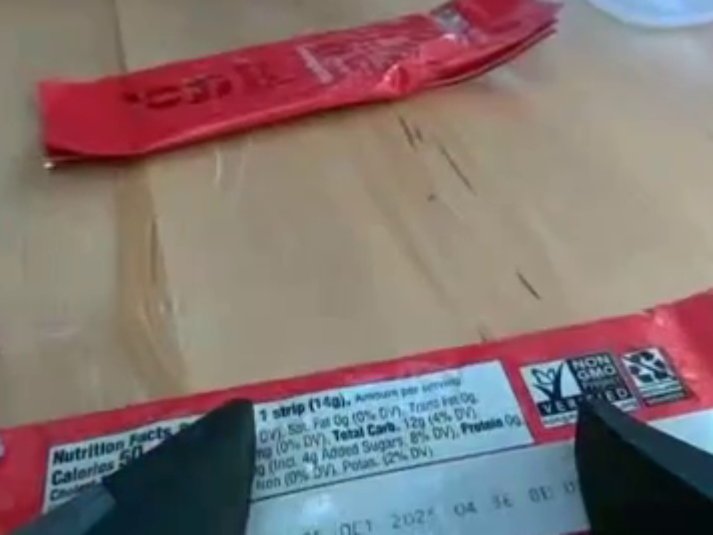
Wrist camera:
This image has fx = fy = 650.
Q1. Camera distance of the red packet at <425, 461>?
A1. Approximately 0.114 m.

